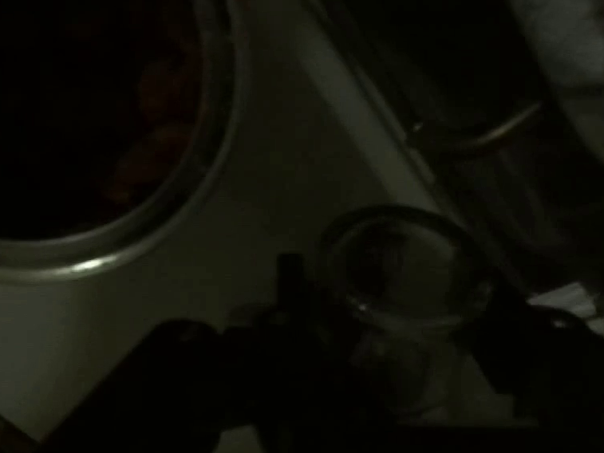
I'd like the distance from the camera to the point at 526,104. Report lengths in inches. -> I'd estimate 6.5 in.
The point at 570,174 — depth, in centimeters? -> Maybe 17.7 cm.
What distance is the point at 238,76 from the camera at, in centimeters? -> I'd say 10.9 cm.
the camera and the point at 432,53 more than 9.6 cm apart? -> yep
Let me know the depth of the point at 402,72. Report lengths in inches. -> It's 6.8 in away.
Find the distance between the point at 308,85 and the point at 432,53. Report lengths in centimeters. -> Somewhere around 3.6 cm.
